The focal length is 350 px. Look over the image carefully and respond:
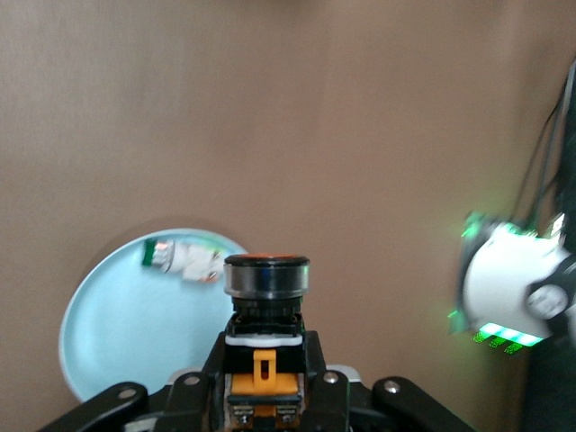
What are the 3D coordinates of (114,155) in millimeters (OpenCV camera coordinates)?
(-152, -55, 298)

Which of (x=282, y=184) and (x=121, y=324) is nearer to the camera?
(x=121, y=324)

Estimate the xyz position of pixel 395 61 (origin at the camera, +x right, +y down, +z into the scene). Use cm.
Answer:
(13.2, -20.0, 43.8)

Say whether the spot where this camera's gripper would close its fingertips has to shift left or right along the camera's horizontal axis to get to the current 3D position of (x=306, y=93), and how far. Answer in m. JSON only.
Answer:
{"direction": "right", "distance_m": 0.027}

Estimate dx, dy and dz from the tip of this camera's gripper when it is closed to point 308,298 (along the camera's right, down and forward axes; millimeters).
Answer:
(31, 31, 248)

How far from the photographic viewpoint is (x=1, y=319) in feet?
0.89

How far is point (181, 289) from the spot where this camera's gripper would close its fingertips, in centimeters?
19.6

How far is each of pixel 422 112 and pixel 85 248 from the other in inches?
16.92

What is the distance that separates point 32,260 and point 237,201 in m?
0.18

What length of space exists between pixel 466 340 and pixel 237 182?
0.48m

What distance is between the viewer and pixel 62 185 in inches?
11.11

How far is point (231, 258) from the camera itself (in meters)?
0.14

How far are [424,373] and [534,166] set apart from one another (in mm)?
415

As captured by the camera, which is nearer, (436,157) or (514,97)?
(436,157)

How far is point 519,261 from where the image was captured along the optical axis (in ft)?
1.70

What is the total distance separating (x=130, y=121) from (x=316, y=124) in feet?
0.63

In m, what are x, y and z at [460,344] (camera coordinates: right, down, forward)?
(0.279, 0.206, 0.571)

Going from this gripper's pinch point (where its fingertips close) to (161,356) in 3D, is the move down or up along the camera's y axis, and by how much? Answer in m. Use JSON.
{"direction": "down", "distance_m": 0.069}

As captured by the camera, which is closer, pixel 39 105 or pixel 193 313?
pixel 39 105

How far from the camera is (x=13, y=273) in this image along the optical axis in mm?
272

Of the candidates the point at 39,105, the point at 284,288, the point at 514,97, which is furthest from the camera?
the point at 514,97

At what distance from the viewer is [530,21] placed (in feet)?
1.86

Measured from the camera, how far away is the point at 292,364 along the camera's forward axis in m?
0.13

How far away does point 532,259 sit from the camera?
0.51 meters

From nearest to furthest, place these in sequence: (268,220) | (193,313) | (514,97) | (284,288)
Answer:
(284,288) < (193,313) < (268,220) < (514,97)

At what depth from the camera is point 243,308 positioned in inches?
5.46

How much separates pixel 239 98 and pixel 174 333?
0.24 meters
